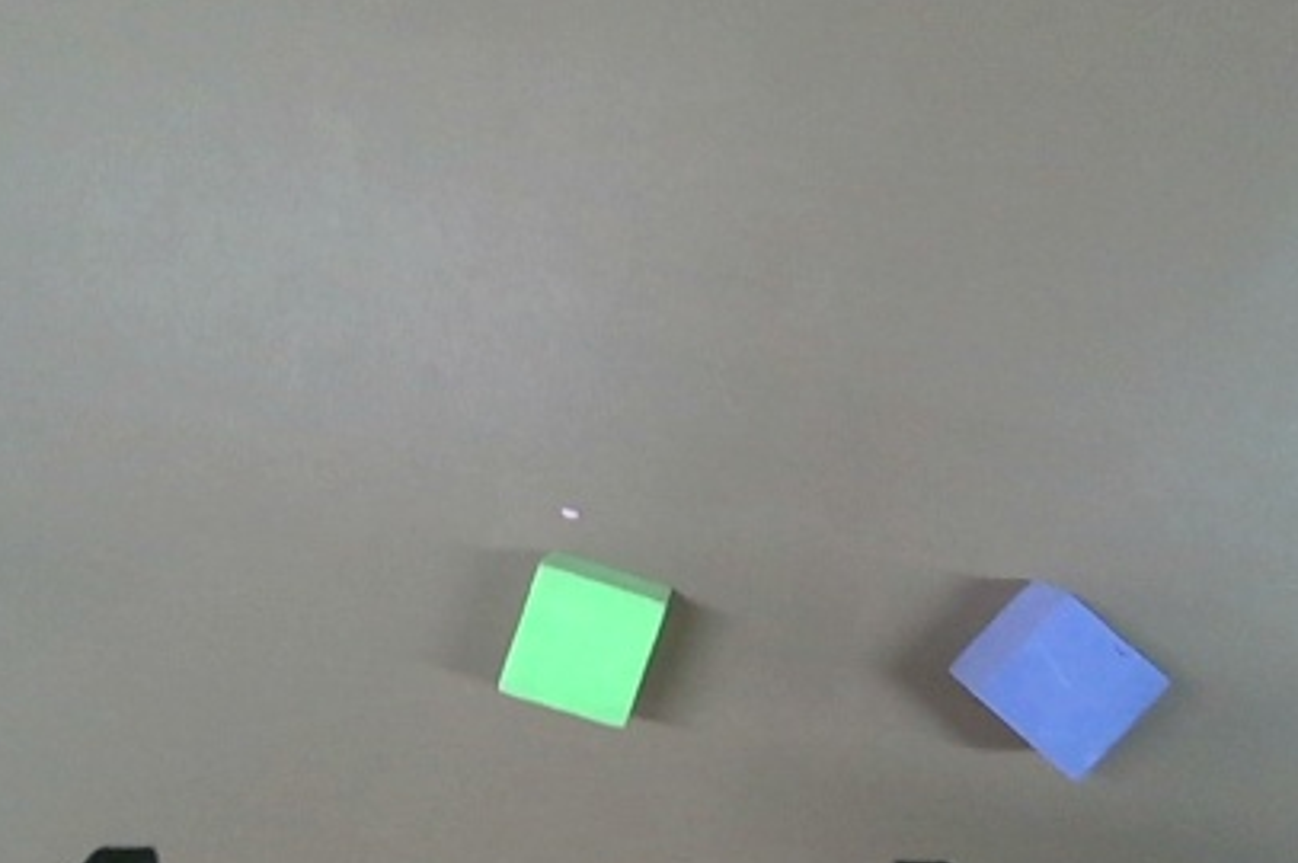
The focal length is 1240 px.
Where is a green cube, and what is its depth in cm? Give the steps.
Position in the image: (586, 640)
Endpoints: (561, 710), (607, 573)
Size in the image = sqrt((607 - 561)^2 + (710 - 573)^2) = 145 px
Real size: about 6.4 cm
Depth = focal length * real size / size in the image = 1240 * 6.4 / 145 = 54.7 cm
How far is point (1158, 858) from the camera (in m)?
0.588
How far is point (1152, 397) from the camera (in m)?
0.587
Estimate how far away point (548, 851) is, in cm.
61.2
